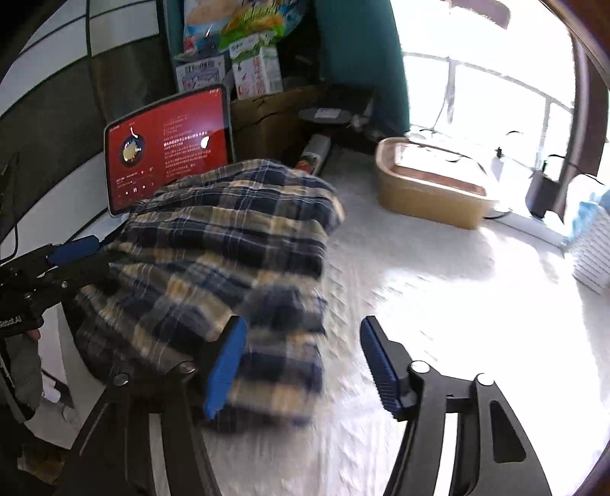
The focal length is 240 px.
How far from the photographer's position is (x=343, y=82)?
0.960ft

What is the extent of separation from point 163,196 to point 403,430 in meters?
0.290

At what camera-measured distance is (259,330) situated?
0.122 meters

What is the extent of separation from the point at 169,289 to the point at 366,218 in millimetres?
222

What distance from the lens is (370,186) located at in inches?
12.60

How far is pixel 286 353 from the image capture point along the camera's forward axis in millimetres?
118

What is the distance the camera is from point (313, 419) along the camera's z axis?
130 mm

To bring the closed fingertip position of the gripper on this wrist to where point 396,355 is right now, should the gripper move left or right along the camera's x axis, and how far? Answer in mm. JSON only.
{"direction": "right", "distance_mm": 35}

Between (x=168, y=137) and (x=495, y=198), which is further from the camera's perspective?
(x=168, y=137)

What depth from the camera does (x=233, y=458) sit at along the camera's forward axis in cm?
11.0

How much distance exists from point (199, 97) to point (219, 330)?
35.4 centimetres

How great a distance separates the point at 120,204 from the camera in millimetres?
308

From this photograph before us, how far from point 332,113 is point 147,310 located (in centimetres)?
29.8

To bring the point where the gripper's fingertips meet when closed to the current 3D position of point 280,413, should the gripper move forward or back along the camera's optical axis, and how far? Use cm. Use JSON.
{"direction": "back", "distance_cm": 2.4}

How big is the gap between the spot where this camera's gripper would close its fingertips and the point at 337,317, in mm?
61

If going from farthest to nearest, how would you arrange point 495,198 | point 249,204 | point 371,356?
point 495,198 → point 249,204 → point 371,356

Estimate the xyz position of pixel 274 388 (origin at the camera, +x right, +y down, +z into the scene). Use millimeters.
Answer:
(-15, 67, 110)

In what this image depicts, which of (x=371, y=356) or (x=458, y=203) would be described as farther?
(x=458, y=203)

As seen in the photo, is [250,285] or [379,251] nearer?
[250,285]

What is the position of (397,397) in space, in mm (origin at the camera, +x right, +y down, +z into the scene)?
(32, 45, 64)

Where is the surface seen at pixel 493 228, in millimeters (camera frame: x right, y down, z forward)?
(262, -45, 242)

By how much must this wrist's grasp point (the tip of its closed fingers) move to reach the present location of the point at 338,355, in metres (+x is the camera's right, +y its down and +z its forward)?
(0.025, 0.032, 0.032)

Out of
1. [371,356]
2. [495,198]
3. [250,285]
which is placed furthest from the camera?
[495,198]

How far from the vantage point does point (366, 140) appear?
0.286m

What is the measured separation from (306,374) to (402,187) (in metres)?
0.218

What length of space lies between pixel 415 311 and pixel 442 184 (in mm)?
152

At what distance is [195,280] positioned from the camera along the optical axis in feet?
0.456
